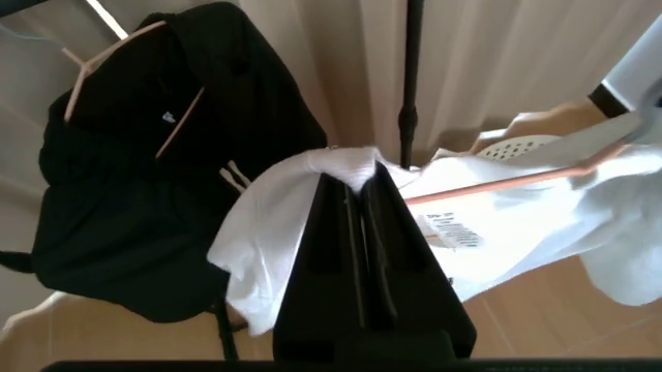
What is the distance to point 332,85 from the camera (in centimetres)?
82.9

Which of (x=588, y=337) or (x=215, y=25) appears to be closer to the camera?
(x=215, y=25)

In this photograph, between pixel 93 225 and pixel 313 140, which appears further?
pixel 313 140

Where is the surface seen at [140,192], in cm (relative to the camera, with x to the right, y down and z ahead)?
(-22.9, 0.9, 40.0)

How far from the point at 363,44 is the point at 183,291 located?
0.61 m

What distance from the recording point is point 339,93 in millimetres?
860

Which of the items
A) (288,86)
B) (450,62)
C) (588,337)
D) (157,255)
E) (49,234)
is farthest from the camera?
(588,337)

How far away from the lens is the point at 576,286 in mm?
1162

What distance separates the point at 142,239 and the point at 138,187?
0.255 feet

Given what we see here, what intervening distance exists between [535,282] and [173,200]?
4.140 ft

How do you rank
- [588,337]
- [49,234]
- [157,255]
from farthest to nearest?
[588,337], [157,255], [49,234]

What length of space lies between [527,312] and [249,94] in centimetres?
119.5

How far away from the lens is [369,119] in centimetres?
98.8

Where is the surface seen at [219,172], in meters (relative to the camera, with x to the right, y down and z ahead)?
(-0.158, -0.019, 0.480)

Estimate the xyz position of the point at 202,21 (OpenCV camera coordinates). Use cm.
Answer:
(-16.2, -21.1, 42.3)

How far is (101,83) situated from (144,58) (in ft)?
0.19

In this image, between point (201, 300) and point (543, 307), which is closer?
point (201, 300)

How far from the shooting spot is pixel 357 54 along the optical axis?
758mm

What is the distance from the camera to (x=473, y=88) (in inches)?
37.55

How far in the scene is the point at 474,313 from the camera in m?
1.18

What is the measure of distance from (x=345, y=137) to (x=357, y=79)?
246 mm

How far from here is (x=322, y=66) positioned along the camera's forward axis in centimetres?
76.8

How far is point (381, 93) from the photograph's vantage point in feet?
2.94
